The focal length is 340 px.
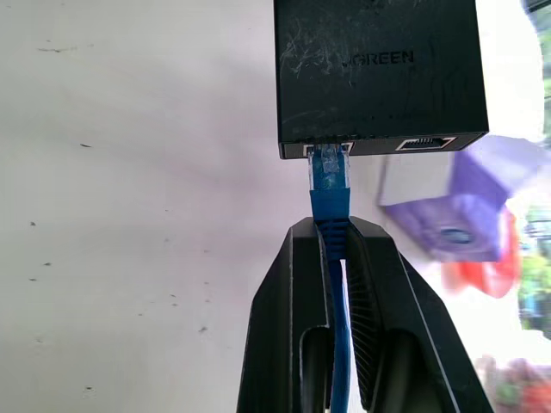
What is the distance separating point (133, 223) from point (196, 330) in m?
0.057

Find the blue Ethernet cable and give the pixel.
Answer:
(329, 186)

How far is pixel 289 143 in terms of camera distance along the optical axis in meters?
0.089

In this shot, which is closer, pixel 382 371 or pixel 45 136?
pixel 382 371

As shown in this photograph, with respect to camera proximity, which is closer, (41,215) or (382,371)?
(382,371)

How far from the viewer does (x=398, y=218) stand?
0.262 m

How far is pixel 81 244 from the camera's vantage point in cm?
12.9

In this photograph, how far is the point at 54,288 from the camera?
0.122 metres

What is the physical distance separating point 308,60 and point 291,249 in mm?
50

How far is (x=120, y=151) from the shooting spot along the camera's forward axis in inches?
5.64

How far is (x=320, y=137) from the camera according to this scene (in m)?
0.088

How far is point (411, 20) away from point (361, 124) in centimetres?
3.0

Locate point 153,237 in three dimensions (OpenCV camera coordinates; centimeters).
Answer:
(-5.1, 1.3, 14.9)

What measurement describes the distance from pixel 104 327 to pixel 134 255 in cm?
3.0

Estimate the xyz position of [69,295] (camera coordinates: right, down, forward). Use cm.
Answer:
(-7.5, 3.3, 12.4)

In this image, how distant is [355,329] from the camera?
7.5 centimetres

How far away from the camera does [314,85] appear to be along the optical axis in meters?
0.088

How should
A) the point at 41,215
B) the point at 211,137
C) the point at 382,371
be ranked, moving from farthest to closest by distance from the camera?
the point at 211,137 → the point at 41,215 → the point at 382,371
